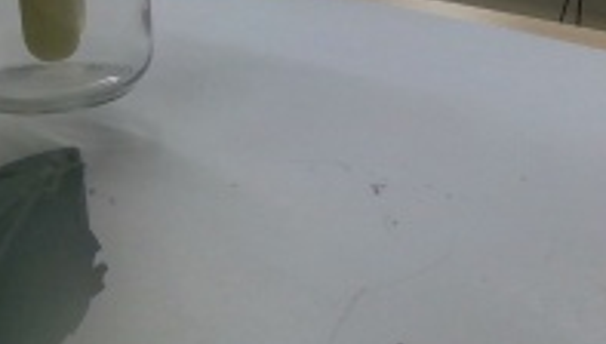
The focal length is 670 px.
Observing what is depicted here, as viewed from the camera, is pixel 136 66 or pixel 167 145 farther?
pixel 167 145

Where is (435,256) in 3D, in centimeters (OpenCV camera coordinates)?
(4.7, 3.0, 23.7)

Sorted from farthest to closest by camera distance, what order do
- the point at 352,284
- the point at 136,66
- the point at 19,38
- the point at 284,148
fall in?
the point at 284,148 > the point at 136,66 > the point at 19,38 > the point at 352,284

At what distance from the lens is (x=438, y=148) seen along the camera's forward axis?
0.997ft

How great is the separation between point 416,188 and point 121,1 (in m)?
0.139

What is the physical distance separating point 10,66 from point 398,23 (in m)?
0.277

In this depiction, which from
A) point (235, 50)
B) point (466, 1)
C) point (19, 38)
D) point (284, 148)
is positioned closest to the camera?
point (19, 38)

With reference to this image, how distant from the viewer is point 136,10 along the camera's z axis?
26.5 cm

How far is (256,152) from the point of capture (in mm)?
305

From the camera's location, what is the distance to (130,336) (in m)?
0.208

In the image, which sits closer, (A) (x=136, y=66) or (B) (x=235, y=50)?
(A) (x=136, y=66)

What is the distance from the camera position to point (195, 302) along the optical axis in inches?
8.64

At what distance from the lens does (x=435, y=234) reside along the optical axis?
24.8cm

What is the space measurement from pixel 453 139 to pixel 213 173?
11.2cm

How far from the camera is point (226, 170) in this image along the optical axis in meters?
0.291

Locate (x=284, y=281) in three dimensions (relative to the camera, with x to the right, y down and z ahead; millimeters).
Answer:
(-6, 36, 228)

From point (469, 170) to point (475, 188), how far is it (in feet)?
0.049

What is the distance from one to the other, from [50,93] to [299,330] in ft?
0.443

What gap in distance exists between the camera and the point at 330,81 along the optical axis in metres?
0.372

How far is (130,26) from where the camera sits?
26.5 centimetres

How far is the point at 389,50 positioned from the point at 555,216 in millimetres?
185

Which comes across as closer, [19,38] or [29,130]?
[19,38]

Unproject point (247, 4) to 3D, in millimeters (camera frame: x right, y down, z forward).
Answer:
(-41, -126, 497)
